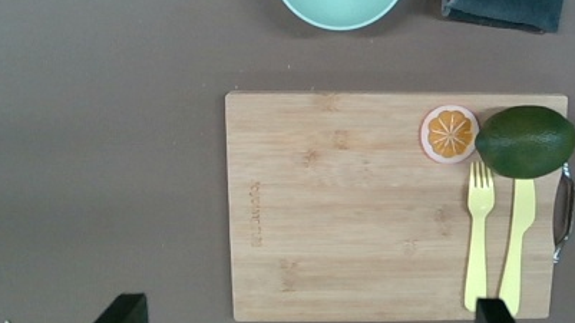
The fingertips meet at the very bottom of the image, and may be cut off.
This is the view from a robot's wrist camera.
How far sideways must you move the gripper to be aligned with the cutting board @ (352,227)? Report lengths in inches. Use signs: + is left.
-0.5
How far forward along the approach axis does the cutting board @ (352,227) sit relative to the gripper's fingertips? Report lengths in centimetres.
38.4
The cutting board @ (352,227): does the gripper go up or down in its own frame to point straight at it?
down
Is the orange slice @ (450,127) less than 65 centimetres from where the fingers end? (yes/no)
yes
